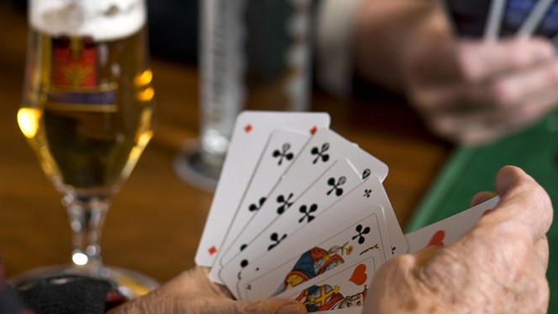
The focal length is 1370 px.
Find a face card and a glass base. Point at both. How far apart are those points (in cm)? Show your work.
Face card: at (325, 239), depth ≈ 59.6 cm
Glass base: at (111, 274), depth ≈ 73.1 cm
Difference across the image ≈ 11.7 cm
Depth difference = 73.1 - 59.6 = 13.5 cm
Straight-line distance = √(difference across the image² + depth difference²) = √(11.7² + 13.5²) = 17.9 cm
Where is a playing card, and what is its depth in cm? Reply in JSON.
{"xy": [303, 195], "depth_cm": 61.7}
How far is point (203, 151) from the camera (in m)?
0.857
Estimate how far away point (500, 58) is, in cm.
93.4
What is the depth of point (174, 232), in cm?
77.3
